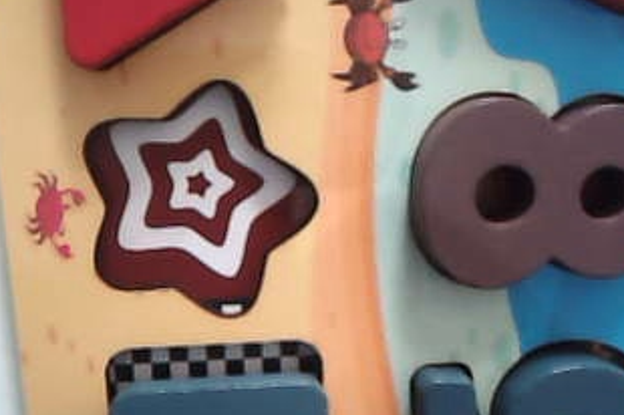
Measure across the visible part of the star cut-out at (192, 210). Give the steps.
True size ≈ 3.3 cm
Opposite edges: (95, 247), (298, 171)
Size in pixels = √((298 - 95)² + (247 - 171)²) = 217 px
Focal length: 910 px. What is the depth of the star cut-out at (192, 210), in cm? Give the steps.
Depth = focal length × true size / size in pixels = 910 × 3.3 / 217 = 13.8 cm
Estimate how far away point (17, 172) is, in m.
0.134
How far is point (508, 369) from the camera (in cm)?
14.6
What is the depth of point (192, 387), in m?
0.133
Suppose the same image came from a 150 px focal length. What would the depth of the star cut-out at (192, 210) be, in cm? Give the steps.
Depth = focal length × true size / size in pixels = 150 × 3.3 / 217 = 2.3 cm
